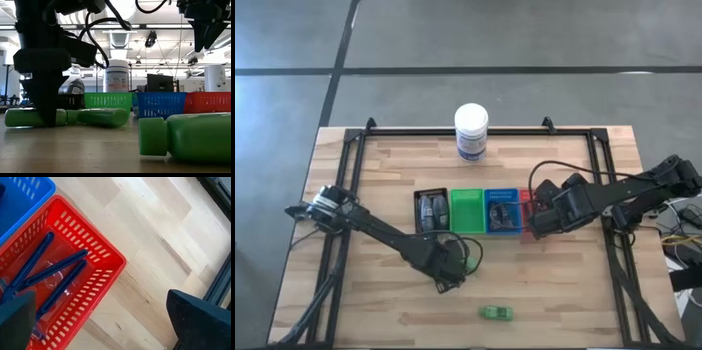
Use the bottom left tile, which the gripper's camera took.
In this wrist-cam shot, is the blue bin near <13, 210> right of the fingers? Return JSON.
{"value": false}
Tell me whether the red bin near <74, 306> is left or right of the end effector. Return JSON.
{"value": "left"}
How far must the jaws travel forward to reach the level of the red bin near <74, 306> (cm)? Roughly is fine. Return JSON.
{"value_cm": 13}
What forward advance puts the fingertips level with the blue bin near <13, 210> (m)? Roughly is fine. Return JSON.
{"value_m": 0.17}
